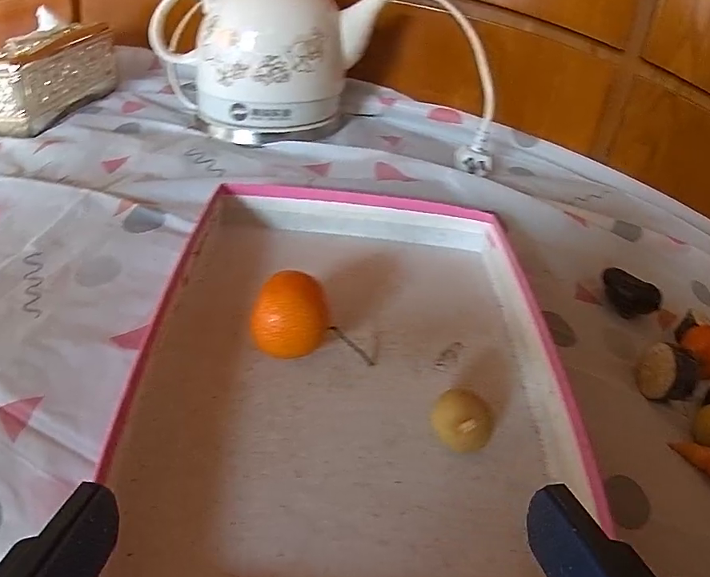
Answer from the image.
From where the picture was taken, the orange located at (290, 314) is about 0.21 meters away.
Taking depth into account, the small yellowish fruit located at (460, 418) and the surface at (623, 445) are 0.11 meters apart.
The estimated depth of the pink-rimmed tray located at (353, 504) from the camera is 0.18 meters.
The straight-line distance between the white electric kettle located at (266, 49) and the surface at (355, 7) is 0.10 meters.
The distance from the camera to the surface at (616, 549) is 0.07 meters.
Of the two, the small yellowish fruit located at (460, 418) and the tissue box located at (38, 81), the one nearest the camera is the small yellowish fruit.
Comparing how far the white electric kettle located at (266, 49) and the surface at (649, 131) are from the camera, the nearer is the white electric kettle located at (266, 49).
